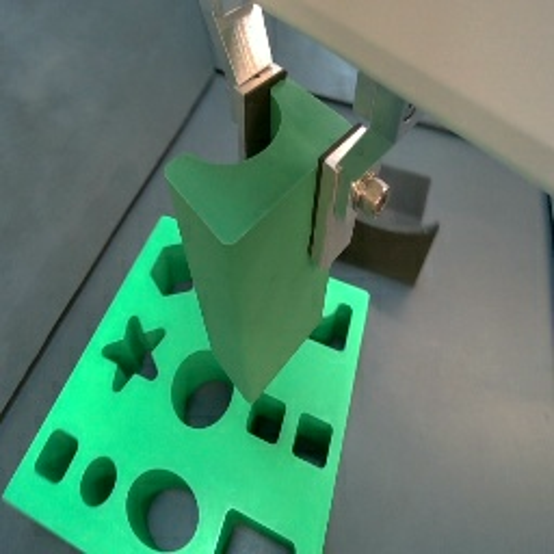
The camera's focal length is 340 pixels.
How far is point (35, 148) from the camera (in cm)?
33.4
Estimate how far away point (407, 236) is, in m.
0.344
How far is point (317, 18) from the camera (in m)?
0.067
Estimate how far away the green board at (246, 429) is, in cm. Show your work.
True span ≈ 23.0 cm
Opposite edges: (75, 365), (339, 464)
Apparent span = sqrt((339 - 75)^2 + (464 - 365)^2) = 282 px
Depth = focal length * true span / apparent span = 340 * 23.0 / 282 = 27.7 cm
